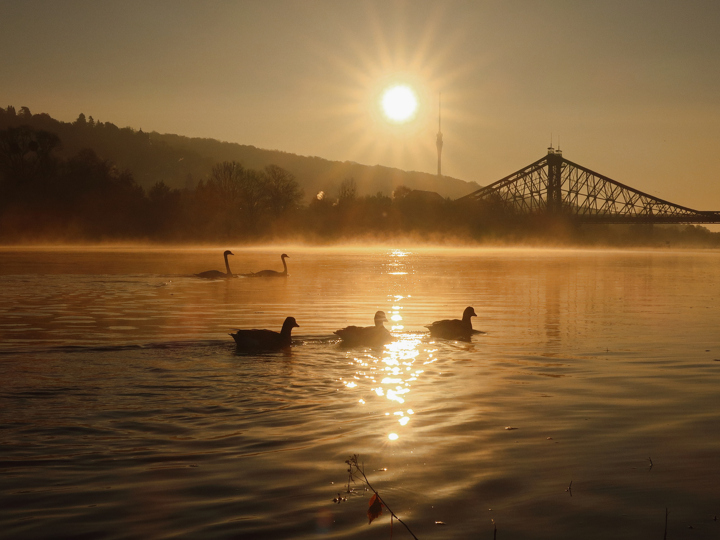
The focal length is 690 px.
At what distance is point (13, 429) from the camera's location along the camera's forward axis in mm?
6679

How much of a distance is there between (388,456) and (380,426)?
93cm

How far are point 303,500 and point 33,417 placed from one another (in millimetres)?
3667

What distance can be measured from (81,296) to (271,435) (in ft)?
55.1

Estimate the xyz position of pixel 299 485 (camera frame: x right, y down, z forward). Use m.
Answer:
(-0.46, 1.65, 5.27)

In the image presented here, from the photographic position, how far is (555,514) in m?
4.78

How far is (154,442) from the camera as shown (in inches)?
250

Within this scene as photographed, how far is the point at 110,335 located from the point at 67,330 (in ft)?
4.18

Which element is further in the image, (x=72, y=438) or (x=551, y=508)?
(x=72, y=438)

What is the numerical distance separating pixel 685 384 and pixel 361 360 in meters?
4.63

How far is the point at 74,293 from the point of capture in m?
22.2

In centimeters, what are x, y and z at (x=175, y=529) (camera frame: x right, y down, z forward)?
(-119, 168, 447)

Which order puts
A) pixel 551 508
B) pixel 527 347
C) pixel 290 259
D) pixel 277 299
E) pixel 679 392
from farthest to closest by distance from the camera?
pixel 290 259 > pixel 277 299 > pixel 527 347 > pixel 679 392 > pixel 551 508

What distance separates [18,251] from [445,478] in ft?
208

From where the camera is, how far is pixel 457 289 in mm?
25398

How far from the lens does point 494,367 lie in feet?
33.7

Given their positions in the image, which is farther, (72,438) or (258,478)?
(72,438)

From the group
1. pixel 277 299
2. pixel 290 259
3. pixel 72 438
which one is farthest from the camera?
pixel 290 259

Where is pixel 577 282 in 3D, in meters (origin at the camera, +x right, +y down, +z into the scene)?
(9.42, 0.53, 29.60)

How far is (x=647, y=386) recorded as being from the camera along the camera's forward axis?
28.9 ft

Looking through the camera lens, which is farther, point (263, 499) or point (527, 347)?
point (527, 347)

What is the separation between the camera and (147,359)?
10.5 meters

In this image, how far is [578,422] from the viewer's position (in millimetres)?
7070
